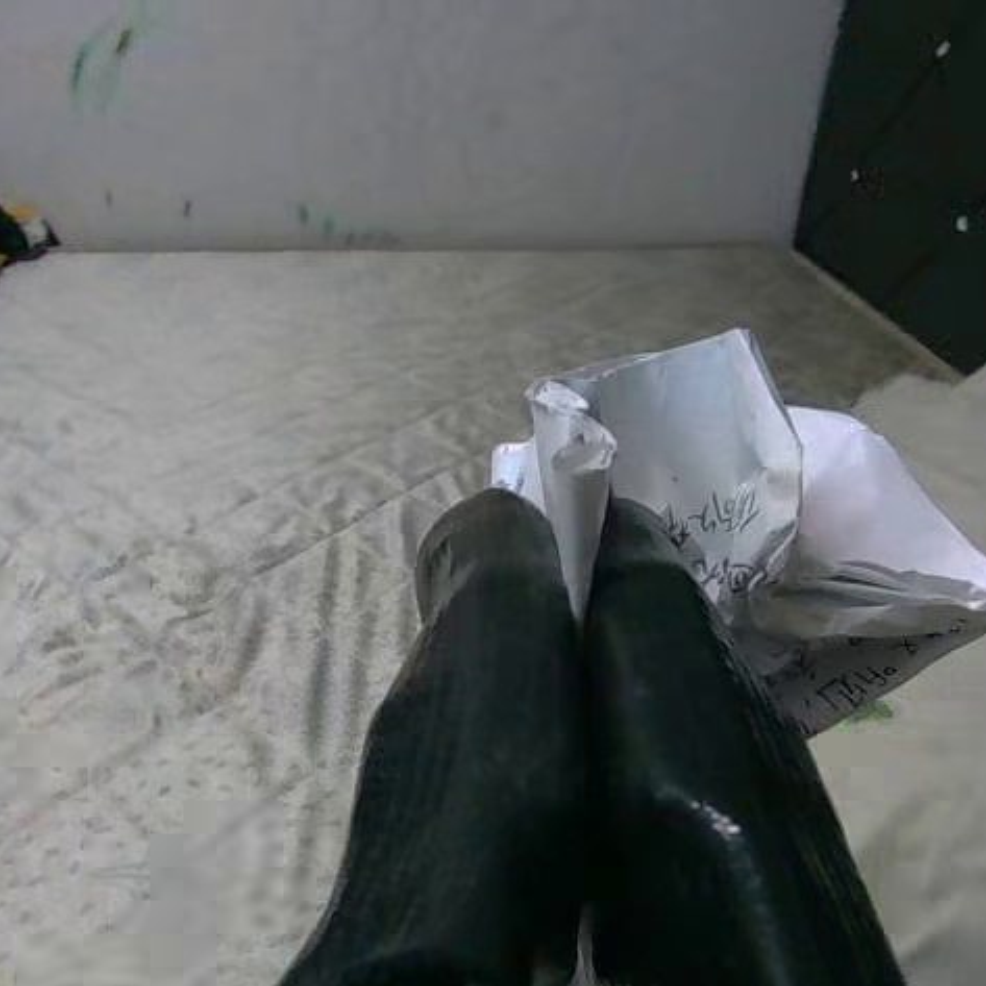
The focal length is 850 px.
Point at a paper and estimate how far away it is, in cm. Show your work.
Location: (843, 582)
Edge pixels: (543, 379), (914, 672)
Size in the image = sqrt((914 - 543)^2 + (672 - 379)^2) = 473 px
Physical size ≈ 5.9 cm
Distance = focal length * physical size / size in the image = 850 * 5.9 / 473 = 10.6 cm
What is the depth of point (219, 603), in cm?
66.8
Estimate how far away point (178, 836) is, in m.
0.500
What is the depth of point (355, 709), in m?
0.582
